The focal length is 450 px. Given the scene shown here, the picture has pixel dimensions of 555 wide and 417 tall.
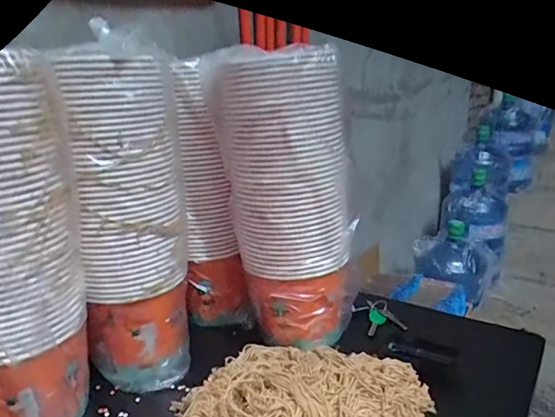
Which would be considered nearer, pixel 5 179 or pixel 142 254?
pixel 5 179

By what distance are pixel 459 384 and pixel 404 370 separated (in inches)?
5.17

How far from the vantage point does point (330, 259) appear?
653 mm

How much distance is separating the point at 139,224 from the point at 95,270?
0.264 feet

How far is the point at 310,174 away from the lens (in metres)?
0.694

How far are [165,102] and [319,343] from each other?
403 millimetres

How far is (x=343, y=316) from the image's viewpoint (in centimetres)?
70.3

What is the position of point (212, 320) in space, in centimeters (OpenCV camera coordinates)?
(-11.3, 19.3, 77.9)

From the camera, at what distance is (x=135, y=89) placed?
56.2 centimetres

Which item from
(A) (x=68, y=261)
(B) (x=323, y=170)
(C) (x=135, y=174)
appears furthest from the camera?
(B) (x=323, y=170)

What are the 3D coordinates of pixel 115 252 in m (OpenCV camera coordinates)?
(-0.212, 0.057, 0.592)

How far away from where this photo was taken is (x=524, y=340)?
0.695m

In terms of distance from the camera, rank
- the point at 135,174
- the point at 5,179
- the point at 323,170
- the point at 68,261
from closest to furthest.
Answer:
1. the point at 5,179
2. the point at 68,261
3. the point at 135,174
4. the point at 323,170

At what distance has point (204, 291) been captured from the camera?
2.497 ft

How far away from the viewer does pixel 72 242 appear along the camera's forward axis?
1.737 ft

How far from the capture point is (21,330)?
1.499 ft

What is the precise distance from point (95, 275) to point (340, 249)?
13.18 inches

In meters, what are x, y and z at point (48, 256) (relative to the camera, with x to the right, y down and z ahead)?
(-0.247, 0.052, 0.487)

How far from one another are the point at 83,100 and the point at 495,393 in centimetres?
67.3

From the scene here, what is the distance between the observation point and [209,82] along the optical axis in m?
0.641

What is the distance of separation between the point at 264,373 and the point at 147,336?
0.638 feet

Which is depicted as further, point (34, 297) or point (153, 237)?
point (153, 237)
